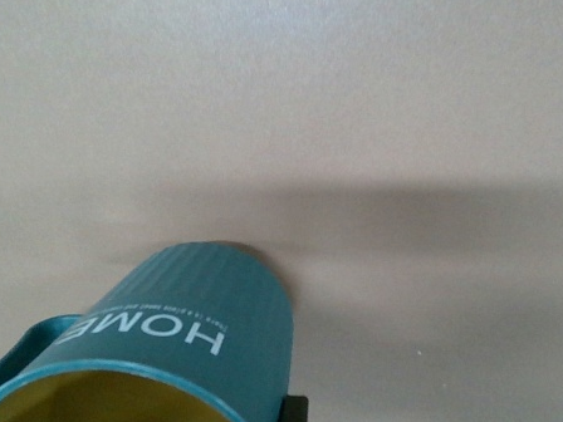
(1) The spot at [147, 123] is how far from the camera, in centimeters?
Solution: Close to 21 cm.
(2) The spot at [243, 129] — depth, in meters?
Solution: About 0.20 m.
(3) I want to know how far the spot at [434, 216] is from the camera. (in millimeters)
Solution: Approximately 202 mm.
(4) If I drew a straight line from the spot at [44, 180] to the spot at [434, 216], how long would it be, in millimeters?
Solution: ~171 mm
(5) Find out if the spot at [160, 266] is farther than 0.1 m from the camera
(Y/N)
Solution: Y
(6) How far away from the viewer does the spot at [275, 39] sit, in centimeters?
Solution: It's roughly 20 cm from the lens.
